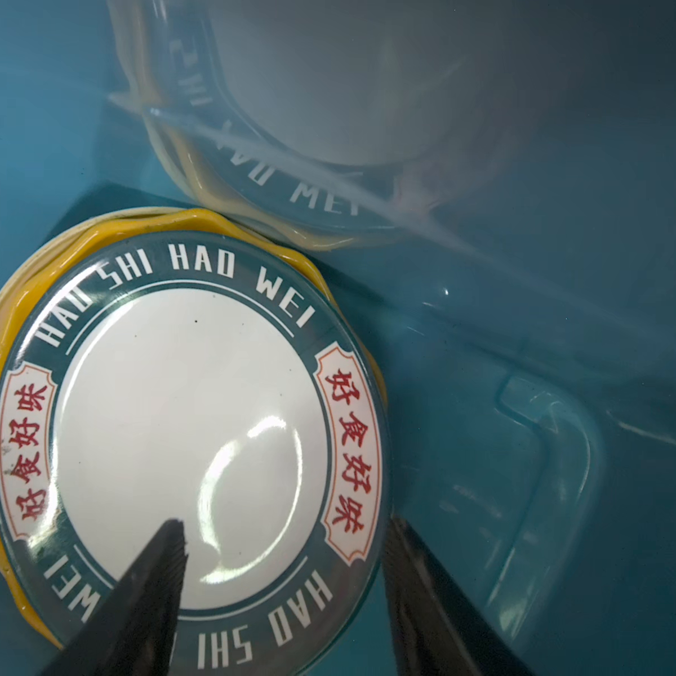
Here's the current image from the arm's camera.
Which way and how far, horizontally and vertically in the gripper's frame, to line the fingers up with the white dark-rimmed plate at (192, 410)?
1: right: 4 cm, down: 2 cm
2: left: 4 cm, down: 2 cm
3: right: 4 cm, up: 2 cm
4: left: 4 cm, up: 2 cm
2: left: 4 cm, down: 2 cm
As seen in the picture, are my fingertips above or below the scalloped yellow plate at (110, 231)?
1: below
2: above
1: below
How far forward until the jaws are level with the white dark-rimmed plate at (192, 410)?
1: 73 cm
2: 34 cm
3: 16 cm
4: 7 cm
4: 7 cm
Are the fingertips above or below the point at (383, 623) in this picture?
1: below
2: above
2: above
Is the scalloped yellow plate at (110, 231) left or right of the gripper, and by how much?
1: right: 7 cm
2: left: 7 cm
2: left: 7 cm
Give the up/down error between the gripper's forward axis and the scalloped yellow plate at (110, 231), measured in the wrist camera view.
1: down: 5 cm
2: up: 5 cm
2: up: 5 cm
